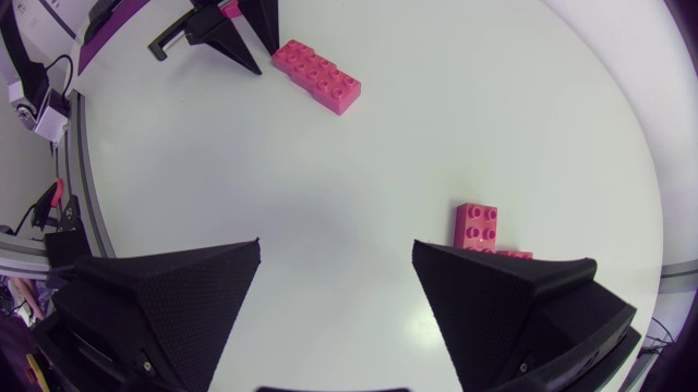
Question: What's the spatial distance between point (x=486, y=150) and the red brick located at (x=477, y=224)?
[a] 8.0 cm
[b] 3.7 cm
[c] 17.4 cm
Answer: a

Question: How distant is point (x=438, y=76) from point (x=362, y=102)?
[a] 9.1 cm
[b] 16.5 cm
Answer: a

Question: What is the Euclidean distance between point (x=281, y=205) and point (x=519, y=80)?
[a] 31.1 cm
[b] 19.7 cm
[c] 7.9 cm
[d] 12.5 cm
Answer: a

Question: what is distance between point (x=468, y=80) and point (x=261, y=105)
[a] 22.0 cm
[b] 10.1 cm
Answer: a

